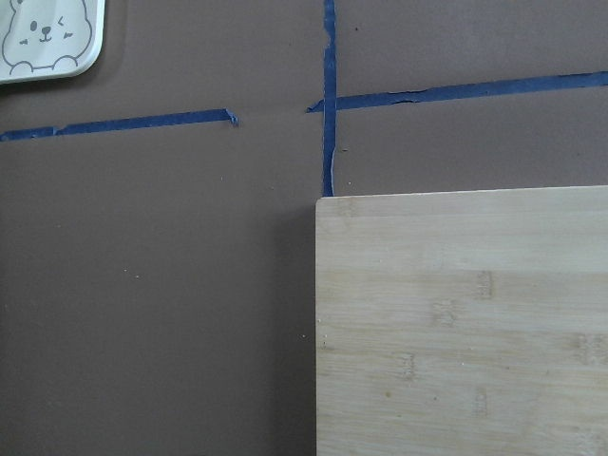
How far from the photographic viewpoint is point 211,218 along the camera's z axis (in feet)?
1.197

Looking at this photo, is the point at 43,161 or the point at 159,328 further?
the point at 43,161

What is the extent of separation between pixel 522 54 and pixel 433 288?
17.5cm

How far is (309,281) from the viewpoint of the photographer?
0.338 m

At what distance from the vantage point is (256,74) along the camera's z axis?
1.185 ft

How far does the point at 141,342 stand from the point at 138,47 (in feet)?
0.860

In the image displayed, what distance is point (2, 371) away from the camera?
1.359 ft

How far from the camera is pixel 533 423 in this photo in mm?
274

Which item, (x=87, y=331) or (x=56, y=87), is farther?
(x=56, y=87)

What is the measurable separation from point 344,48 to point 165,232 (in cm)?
21.0

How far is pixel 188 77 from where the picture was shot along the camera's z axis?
37.9 cm

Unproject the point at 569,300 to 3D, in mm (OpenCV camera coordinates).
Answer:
(166, 46, 273)

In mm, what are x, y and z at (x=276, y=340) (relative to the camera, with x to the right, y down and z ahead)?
(-21, 89, 342)

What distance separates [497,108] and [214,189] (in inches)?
8.84

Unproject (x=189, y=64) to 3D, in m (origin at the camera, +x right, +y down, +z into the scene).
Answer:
(-0.099, -0.141, 0.380)

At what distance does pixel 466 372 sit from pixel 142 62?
1.200 ft

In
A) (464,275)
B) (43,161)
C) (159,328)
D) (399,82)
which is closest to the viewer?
(464,275)

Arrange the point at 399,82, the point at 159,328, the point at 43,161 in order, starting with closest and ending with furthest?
the point at 399,82 < the point at 159,328 < the point at 43,161

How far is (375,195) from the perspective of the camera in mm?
313

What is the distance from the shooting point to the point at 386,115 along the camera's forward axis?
32.9 cm

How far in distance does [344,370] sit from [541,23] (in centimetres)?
27.9

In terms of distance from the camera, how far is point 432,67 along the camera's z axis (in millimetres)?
322

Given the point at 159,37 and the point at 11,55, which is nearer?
the point at 159,37
